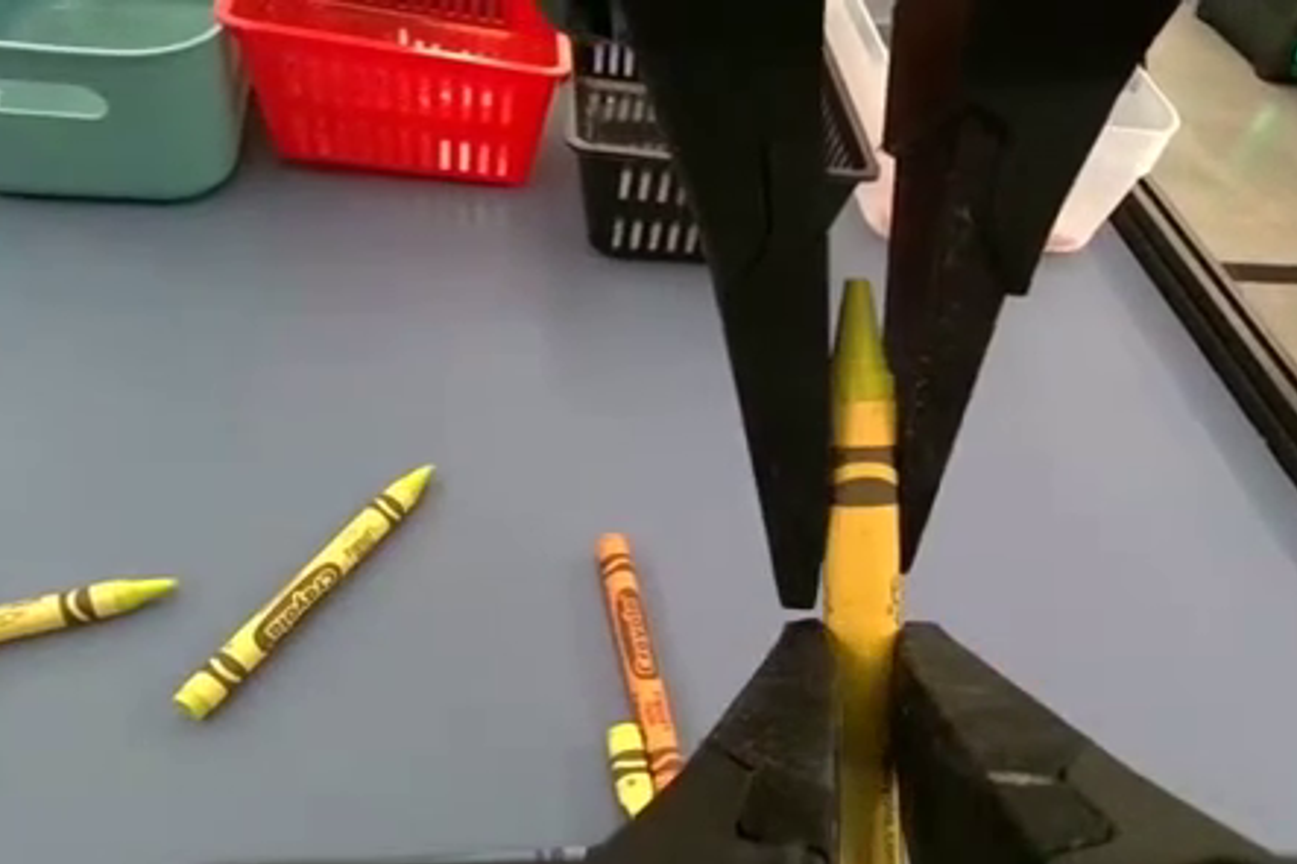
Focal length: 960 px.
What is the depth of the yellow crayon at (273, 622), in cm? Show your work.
True size ~ 9.1 cm
Endpoints: (185, 712), (431, 465)
Size in the image = sqrt((431 - 185)**2 + (712 - 465)**2) = 349 px
Depth = focal length * true size / size in the image = 960 * 9.1 / 349 = 25.0 cm
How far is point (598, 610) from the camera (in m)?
0.27
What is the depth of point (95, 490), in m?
0.26
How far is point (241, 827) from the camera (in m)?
0.21
